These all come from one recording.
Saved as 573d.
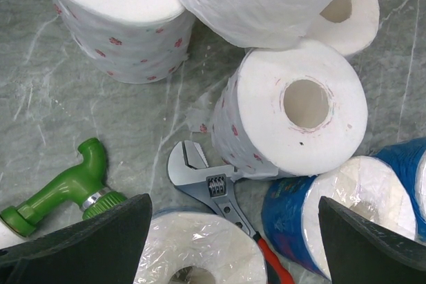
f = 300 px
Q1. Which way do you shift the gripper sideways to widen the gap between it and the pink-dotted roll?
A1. right

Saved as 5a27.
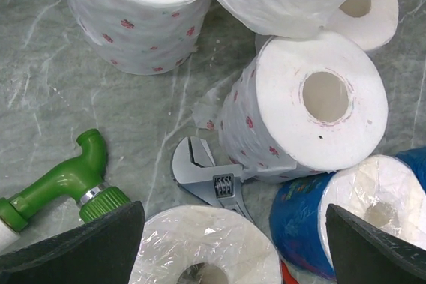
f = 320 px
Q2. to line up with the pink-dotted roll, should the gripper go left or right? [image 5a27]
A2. left

